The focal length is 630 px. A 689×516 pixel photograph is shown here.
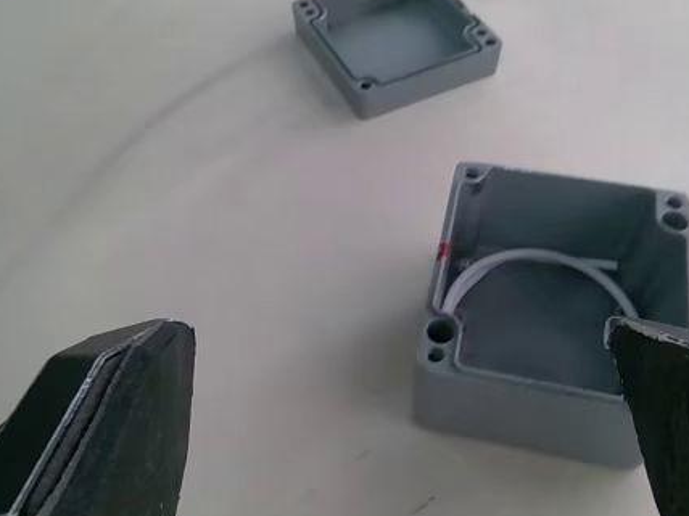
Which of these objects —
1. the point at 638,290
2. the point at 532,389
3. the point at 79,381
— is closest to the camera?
the point at 79,381

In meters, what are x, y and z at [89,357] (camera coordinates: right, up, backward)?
(-0.030, -0.012, -0.074)

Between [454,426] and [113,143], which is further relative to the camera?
[113,143]

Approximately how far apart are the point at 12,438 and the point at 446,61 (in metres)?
0.257

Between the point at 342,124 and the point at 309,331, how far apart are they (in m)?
0.111

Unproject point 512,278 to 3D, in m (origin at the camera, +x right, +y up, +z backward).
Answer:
(0.060, -0.008, -0.223)

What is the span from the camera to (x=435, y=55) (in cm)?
30.1

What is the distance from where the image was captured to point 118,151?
11.42 inches

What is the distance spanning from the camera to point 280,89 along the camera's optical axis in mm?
308

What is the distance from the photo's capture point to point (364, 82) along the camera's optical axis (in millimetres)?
280

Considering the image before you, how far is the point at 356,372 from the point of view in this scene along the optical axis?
0.210m

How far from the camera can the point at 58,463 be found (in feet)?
0.199

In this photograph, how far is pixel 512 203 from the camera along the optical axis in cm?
20.6

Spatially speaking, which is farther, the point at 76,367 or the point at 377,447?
the point at 377,447

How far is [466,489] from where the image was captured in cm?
18.3

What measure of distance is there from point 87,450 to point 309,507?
134 millimetres

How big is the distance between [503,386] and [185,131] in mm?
200

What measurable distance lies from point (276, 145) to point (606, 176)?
0.460 feet

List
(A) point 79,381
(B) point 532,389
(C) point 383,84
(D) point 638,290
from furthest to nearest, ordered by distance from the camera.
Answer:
(C) point 383,84 → (D) point 638,290 → (B) point 532,389 → (A) point 79,381

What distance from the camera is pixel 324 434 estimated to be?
0.197 meters

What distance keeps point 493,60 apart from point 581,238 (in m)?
0.117

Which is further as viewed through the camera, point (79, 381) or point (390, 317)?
point (390, 317)

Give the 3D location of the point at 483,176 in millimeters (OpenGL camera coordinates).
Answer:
(44, 25, -198)
